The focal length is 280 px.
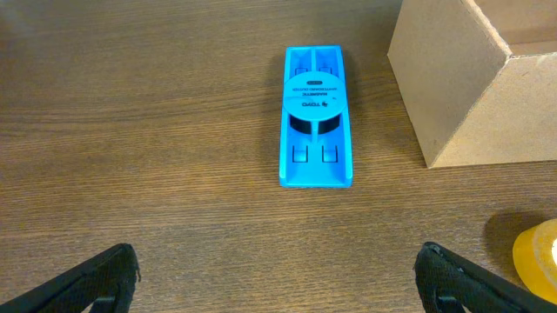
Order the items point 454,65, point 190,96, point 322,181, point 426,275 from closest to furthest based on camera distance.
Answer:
point 426,275 → point 454,65 → point 322,181 → point 190,96

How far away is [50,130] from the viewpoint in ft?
0.880

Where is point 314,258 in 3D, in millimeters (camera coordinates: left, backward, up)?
(-23, -186, -67)

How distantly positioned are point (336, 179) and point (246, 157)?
0.246 feet

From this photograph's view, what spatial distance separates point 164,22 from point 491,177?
1.244 feet

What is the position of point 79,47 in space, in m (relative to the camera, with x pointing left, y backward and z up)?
(0.241, -0.337, 0.133)

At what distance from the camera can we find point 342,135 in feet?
0.700

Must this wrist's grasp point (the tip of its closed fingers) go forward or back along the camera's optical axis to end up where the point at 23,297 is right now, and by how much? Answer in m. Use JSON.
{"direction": "back", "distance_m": 0.035}

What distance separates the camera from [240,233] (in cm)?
20.0

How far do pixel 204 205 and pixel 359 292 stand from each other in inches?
4.86

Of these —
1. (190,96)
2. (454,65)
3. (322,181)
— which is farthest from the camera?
(190,96)

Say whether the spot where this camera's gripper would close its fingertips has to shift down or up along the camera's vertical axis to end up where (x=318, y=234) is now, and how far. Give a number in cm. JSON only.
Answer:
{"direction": "down", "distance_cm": 1.9}

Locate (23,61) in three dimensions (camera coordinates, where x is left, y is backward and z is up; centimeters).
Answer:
(30.3, -33.1, 11.4)

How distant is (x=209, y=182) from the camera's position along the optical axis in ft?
0.734

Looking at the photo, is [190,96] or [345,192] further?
[190,96]

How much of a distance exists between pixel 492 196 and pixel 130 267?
0.226 m

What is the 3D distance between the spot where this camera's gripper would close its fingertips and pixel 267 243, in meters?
0.103

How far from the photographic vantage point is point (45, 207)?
224mm

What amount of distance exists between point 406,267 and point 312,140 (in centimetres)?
10.9

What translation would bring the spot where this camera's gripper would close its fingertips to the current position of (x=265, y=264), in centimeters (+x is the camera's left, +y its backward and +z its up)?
(0.8, -9.2, -3.8)

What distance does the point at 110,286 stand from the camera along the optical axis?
0.081 metres

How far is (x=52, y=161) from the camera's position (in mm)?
249

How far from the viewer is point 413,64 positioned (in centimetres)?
22.5

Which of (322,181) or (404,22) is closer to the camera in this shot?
(322,181)

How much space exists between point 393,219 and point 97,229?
0.218 meters

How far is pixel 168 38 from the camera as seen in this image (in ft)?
1.081

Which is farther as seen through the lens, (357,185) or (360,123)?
(360,123)
